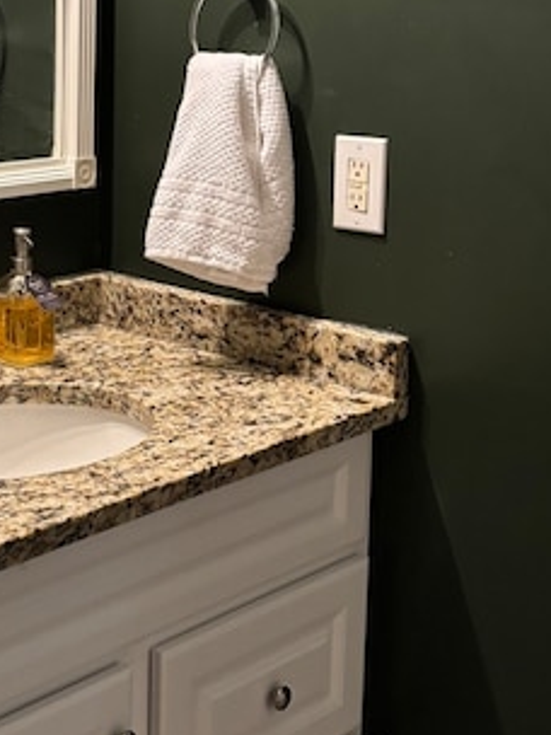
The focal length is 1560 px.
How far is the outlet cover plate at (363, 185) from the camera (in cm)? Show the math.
Edges: (361, 135), (357, 234)
Actual size ~ 12.4 cm
Apparent size = sqrt((361 - 357)**2 + (234 - 135)**2) = 99 px
Distance = focal length * actual size / apparent size = 1560 * 12.4 / 99 = 195.4 cm
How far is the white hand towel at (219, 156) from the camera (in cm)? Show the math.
Edges: (264, 56), (205, 283)
Actual size ~ 29.5 cm
Apparent size = sqrt((264 - 205)**2 + (283 - 56)**2) = 235 px
Distance = focal length * actual size / apparent size = 1560 * 29.5 / 235 = 195.8 cm
